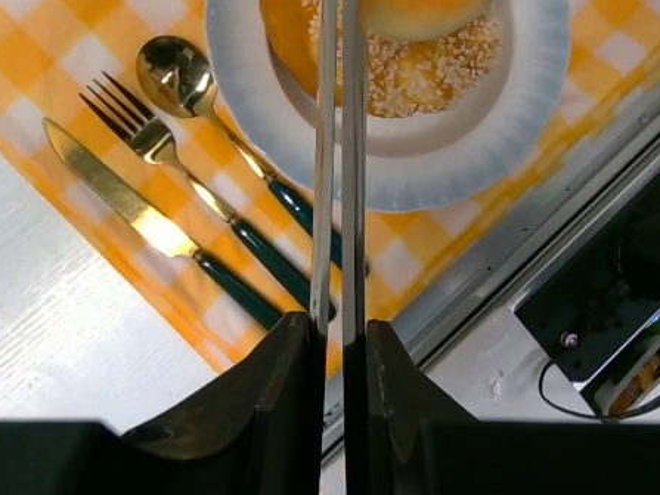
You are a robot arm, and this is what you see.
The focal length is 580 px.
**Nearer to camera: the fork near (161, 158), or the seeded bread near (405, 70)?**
The seeded bread, it seems.

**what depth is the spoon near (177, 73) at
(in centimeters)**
That's 33.1 cm.

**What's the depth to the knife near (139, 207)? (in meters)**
Roughly 0.342 m.

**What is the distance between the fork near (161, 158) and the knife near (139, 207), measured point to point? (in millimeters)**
Best guess: 31 mm.

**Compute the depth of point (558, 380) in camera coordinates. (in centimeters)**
Roughly 38.6 cm from the viewpoint.

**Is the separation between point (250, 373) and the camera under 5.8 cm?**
no

